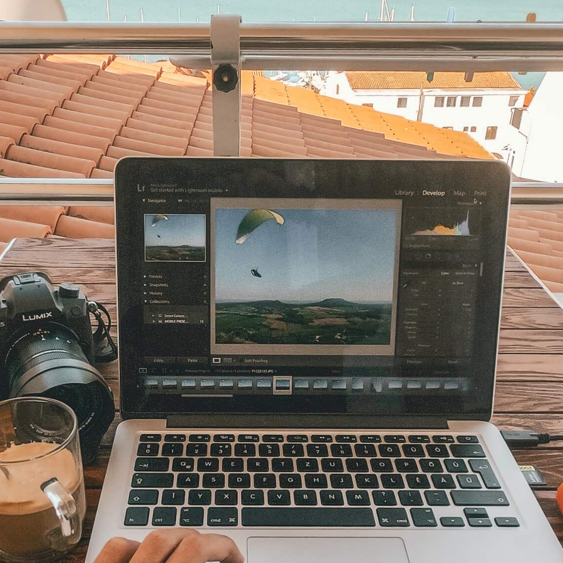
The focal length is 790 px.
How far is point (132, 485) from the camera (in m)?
0.537
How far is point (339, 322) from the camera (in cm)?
59.9
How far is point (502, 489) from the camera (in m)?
0.546
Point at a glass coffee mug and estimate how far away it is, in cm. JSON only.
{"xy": [28, 479], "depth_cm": 47.2}
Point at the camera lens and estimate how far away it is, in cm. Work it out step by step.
Location: (62, 380)
Endpoints: (21, 337), (106, 429)
Apparent span = sqrt((106 - 21)^2 + (429 - 337)^2) = 125 px
Actual span ≈ 8.9 cm
Depth = focal length * actual span / apparent span = 790 * 8.9 / 125 = 56.2 cm
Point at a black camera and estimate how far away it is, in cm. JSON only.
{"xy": [21, 350], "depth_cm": 58.9}
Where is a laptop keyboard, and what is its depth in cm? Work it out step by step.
Location: (315, 481)
Endpoints: (132, 477), (498, 484)
Apparent span = sqrt((498 - 132)^2 + (484 - 477)^2) = 366 px
Actual span ≈ 25.4 cm
Depth = focal length * actual span / apparent span = 790 * 25.4 / 366 = 54.8 cm
